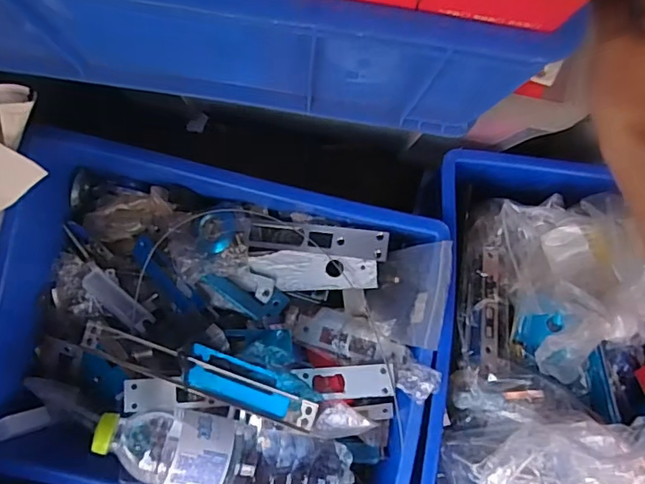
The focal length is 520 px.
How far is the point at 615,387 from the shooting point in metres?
0.51

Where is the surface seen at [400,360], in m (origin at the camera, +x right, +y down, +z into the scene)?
(0.075, 0.114, 0.501)

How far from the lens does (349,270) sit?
51.8cm

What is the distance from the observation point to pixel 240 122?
0.66 meters

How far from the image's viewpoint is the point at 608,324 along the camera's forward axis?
0.44 metres

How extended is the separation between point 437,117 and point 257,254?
0.26m

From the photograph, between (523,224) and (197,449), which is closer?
(197,449)

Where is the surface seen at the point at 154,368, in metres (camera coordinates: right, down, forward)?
(-0.174, 0.131, 0.540)

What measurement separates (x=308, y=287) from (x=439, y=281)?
131 millimetres

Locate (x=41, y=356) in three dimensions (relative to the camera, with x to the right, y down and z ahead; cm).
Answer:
(-29.3, 12.0, 54.4)

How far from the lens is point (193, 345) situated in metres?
0.51

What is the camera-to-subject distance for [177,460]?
1.412 ft

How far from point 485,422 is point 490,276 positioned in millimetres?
143

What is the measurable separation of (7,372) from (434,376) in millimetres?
408

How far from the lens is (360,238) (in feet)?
1.70

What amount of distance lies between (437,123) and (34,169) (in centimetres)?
33.1

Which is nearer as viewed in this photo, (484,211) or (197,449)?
(197,449)

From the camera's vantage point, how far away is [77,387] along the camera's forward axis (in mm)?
540

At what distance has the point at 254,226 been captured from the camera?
21.99 inches

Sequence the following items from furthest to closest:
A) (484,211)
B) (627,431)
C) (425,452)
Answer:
1. (484,211)
2. (425,452)
3. (627,431)

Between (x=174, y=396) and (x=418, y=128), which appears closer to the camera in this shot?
(x=418, y=128)

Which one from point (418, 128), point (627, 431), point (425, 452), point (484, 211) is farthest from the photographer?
point (484, 211)

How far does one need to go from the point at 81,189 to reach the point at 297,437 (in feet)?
1.16
